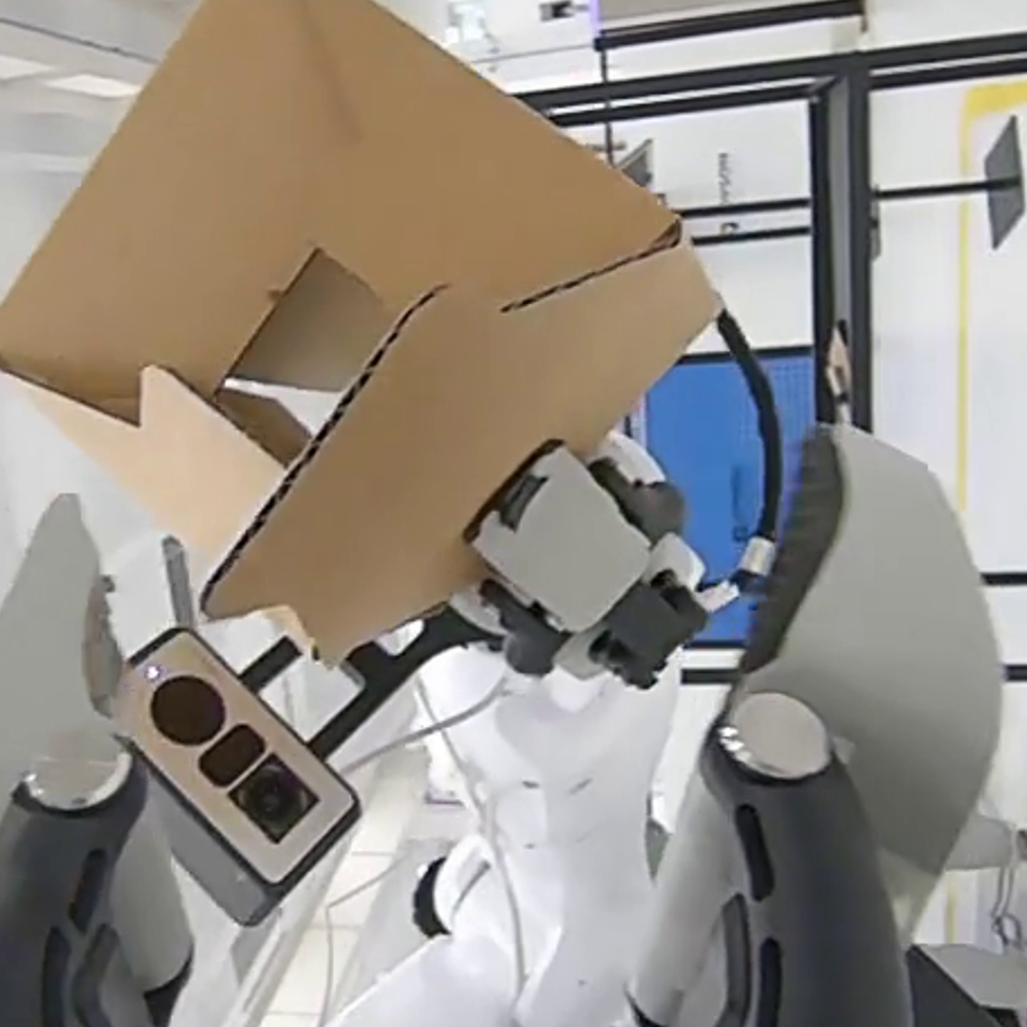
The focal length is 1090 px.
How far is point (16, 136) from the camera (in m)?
4.657
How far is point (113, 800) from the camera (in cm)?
9.2
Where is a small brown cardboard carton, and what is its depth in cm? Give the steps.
Location: (318, 201)
Opposite edges: (192, 548), (501, 93)
Size in the image = √((501 - 192)² + (548 - 93)²) = 550 px
True size ≈ 8.5 cm
Distance = focal length · true size / size in the image = 1090 · 8.5 / 550 = 16.8 cm
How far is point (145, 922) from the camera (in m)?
0.093
